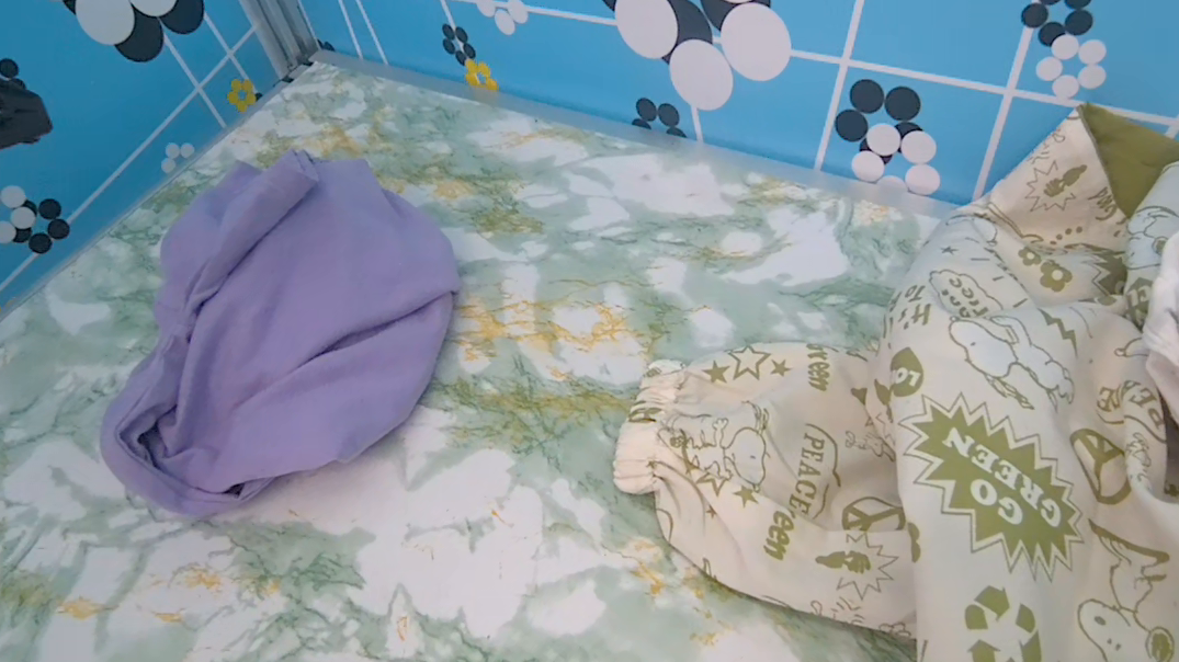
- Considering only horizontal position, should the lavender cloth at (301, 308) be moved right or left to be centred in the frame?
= right
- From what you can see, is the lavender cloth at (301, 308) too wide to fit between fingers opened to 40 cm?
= no
